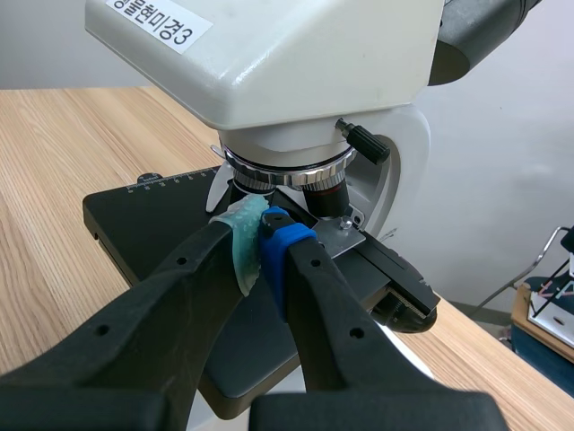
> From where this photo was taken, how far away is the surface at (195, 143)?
25.7 inches
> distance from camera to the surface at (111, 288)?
14.2 inches
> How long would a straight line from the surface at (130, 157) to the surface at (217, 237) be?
20.8 inches
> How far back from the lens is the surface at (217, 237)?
4.0 inches
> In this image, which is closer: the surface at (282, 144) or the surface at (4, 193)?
the surface at (282, 144)
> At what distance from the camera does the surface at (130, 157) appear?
22.1 inches
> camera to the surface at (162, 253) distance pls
6.8 inches
